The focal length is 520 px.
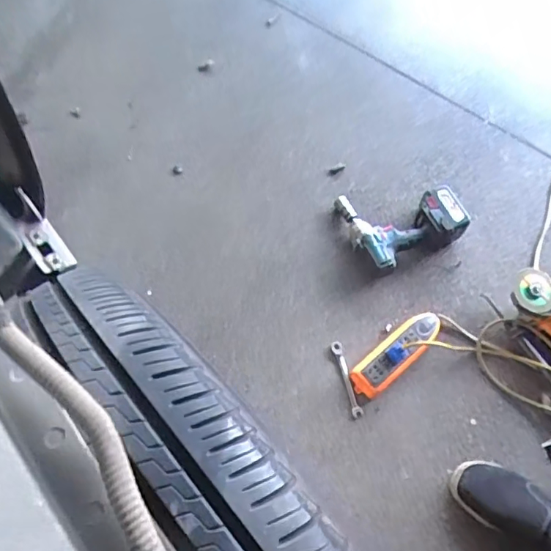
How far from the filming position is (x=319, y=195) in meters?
1.22

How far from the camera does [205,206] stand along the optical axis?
1.23 meters

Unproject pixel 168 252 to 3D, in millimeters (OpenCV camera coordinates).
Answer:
(-239, -52, 1170)

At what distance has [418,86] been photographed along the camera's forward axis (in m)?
1.38

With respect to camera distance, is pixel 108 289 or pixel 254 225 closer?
pixel 108 289

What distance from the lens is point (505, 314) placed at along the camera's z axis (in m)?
1.14

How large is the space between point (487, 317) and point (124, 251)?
2.748 ft

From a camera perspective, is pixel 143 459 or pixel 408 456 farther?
pixel 408 456

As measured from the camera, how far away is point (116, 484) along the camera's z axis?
0.580ft

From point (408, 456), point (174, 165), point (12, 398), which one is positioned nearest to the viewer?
point (12, 398)

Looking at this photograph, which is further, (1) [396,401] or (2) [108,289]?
(1) [396,401]

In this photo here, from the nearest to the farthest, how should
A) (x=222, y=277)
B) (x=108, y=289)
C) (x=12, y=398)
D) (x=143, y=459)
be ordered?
1. (x=12, y=398)
2. (x=143, y=459)
3. (x=108, y=289)
4. (x=222, y=277)

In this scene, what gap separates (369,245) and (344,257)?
70 millimetres

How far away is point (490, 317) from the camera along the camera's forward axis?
3.711ft

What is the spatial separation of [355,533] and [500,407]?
0.39 metres

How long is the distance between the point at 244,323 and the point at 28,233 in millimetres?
469

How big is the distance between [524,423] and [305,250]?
1.878ft

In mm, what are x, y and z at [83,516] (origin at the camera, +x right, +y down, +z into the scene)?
(-67, 84, 183)

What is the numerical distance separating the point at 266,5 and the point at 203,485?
137.8 cm

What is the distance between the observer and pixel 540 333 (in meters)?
1.09

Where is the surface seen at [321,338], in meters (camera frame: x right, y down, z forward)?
(0.096, 0.133, 1.096)

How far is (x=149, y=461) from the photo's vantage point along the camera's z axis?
355 mm

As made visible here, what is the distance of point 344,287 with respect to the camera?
1.15m
